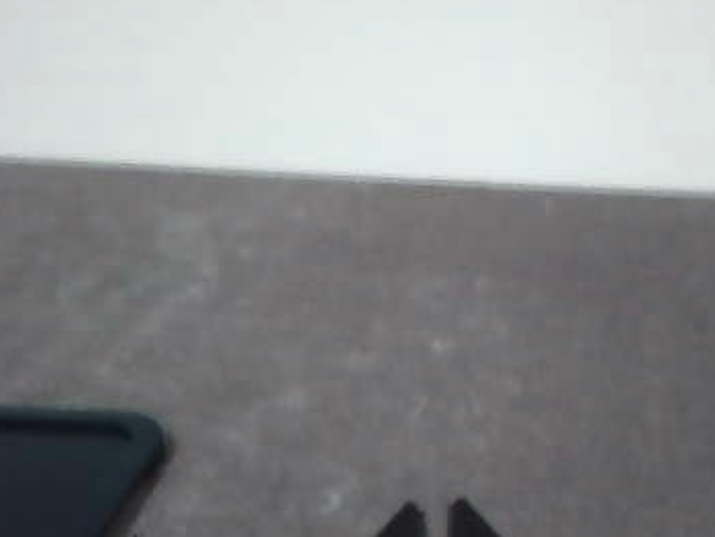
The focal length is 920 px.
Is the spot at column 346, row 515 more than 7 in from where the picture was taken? yes
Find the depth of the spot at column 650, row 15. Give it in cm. about 63.7 cm
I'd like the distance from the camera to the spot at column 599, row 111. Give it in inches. about 26.3 in
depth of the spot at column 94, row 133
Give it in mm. about 739 mm
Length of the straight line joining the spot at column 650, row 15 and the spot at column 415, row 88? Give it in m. about 0.173 m
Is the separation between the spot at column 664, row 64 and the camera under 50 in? yes
